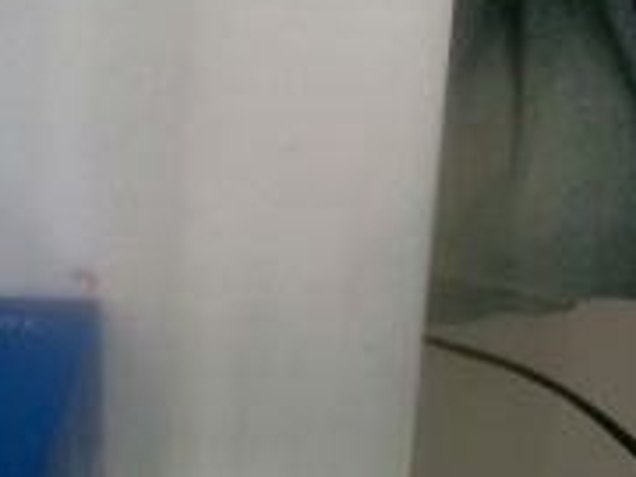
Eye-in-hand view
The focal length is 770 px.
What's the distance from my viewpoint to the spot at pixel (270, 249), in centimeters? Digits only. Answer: 32.0
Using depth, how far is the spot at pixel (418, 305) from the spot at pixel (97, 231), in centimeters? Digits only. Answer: 14.0
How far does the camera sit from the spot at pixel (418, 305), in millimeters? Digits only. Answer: 338
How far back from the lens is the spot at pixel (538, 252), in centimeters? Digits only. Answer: 42.5
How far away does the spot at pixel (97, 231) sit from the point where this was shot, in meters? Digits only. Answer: 0.306
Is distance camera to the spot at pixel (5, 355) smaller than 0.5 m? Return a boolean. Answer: true
